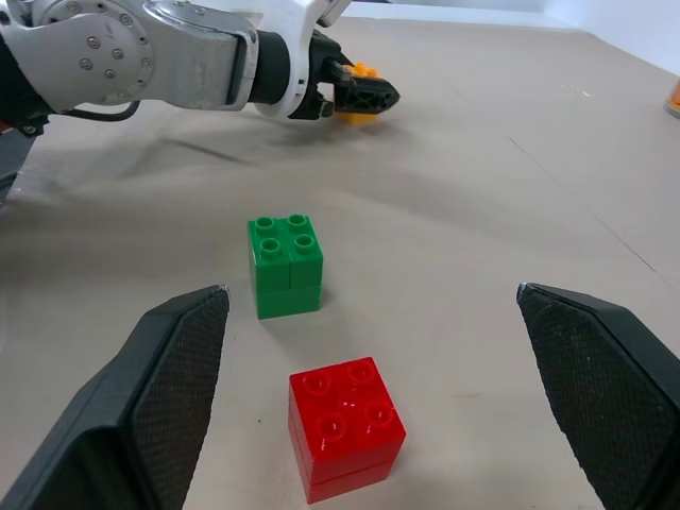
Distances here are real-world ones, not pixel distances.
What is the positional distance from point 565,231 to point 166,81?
279mm

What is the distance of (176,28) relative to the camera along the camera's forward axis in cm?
23.2

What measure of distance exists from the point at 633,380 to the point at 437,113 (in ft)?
1.262

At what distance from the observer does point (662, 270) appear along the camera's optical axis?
10.55 inches

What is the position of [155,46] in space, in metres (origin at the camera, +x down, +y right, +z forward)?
(-0.117, -0.100, 0.233)

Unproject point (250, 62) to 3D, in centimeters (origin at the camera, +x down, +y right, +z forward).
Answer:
(-12.4, -5.3, 26.7)

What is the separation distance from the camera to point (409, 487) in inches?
6.19

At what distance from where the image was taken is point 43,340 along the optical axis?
190mm

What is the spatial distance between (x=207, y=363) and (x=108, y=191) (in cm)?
23.2

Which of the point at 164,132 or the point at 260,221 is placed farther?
the point at 164,132

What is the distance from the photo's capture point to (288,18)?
0.938 feet

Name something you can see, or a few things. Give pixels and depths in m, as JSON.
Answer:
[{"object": "red cube", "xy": [346, 425], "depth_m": 0.139}]

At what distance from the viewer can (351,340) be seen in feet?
0.674

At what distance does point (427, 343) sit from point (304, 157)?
18.1 centimetres

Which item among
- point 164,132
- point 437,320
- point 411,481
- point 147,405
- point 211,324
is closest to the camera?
point 147,405

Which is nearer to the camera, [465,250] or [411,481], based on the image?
[411,481]

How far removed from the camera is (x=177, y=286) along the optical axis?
22.1cm

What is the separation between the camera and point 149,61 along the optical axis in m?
0.235
